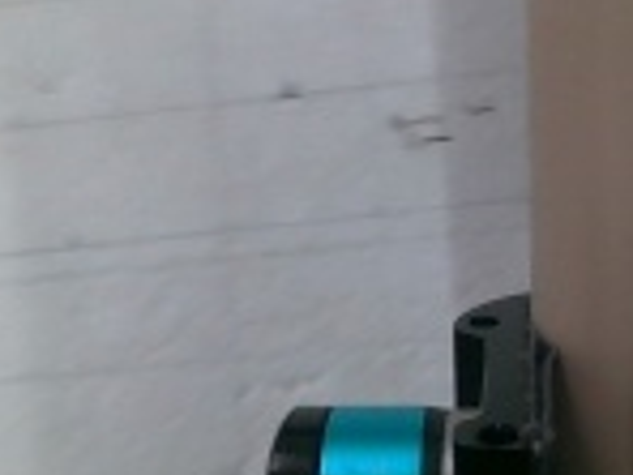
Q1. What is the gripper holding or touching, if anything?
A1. Nothing that can be clearly seen

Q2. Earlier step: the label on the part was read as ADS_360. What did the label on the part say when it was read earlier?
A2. ADS_360

Q3. At what distance from the camera does the spot at (626,74) appear in mm? Just the number.
A3. 74

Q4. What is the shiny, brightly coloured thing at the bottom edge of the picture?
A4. A turquoise cylinder-shaped part with black ends

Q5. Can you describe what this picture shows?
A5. A blurry close view of a pale surface crossed by thin dark lines, with a tan upright shape on the right and a black part with holes beside a turquoise and black cylinder at the bottom.

